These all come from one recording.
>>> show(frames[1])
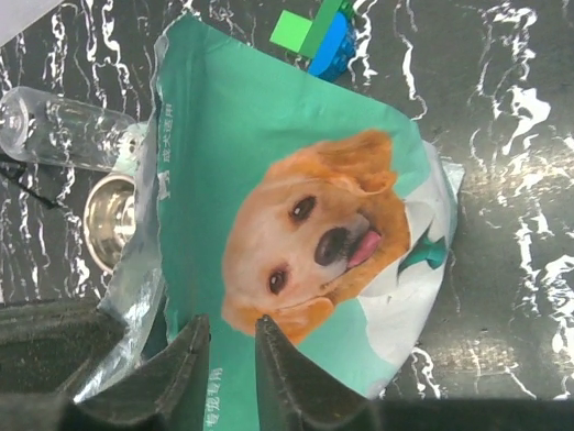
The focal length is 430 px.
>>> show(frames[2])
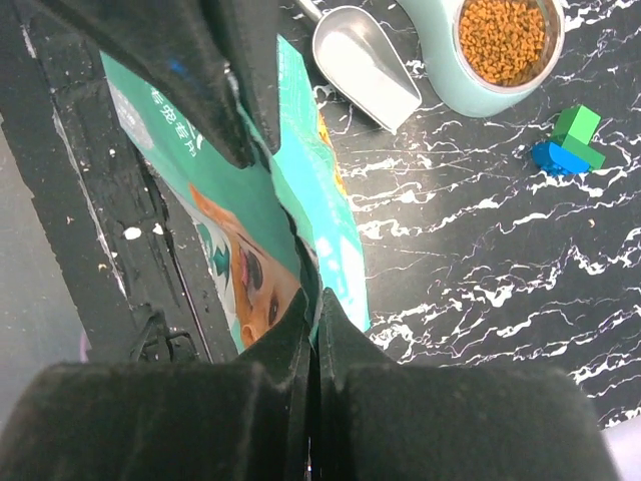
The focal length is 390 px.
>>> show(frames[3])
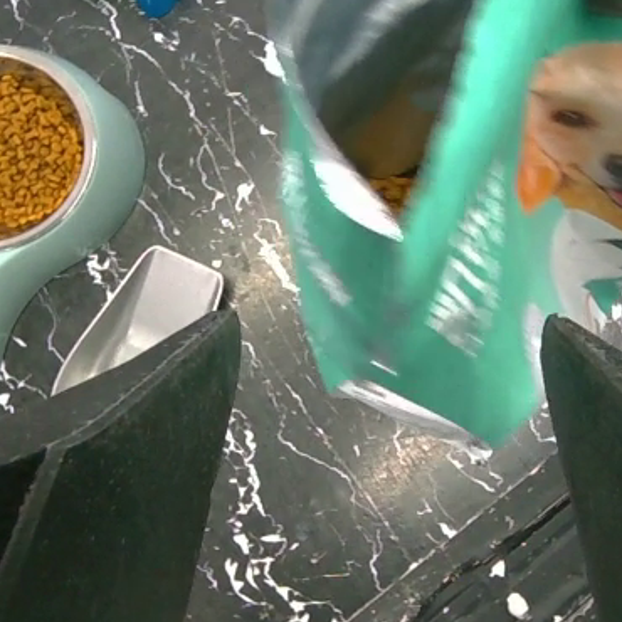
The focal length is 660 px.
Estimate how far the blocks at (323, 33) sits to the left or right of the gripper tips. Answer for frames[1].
Right: 8.8 centimeters.
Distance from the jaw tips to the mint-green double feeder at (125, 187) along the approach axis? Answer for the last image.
24.2 centimeters.
